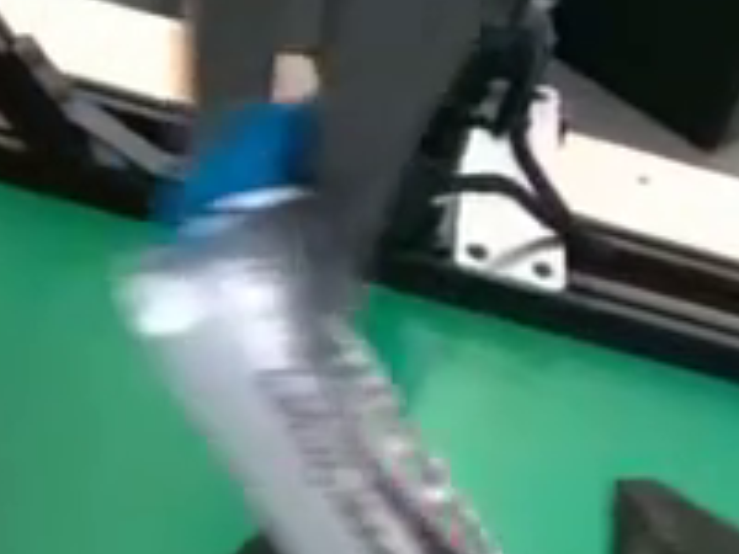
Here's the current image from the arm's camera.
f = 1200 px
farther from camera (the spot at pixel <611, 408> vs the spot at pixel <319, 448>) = spot at pixel <611, 408>
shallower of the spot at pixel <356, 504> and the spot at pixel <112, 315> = spot at pixel <356, 504>
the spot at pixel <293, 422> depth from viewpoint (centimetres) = 8.2
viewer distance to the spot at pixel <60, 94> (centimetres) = 50.9
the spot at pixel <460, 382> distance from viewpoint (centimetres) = 49.1
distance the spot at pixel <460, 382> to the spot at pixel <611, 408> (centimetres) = 6.6
